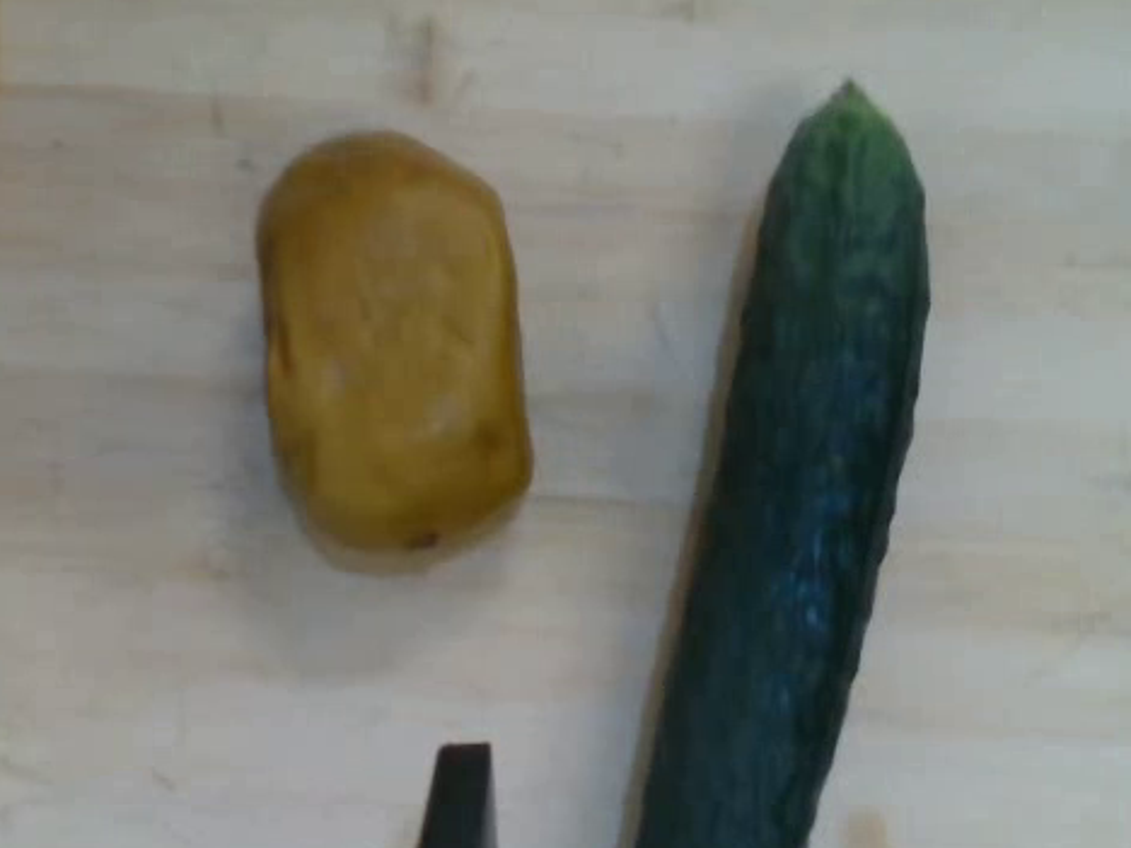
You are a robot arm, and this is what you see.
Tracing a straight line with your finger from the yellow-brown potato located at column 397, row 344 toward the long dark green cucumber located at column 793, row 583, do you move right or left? right
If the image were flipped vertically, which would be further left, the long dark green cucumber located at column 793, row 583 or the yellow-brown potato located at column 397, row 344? the yellow-brown potato
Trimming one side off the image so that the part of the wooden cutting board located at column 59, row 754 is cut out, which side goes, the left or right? left
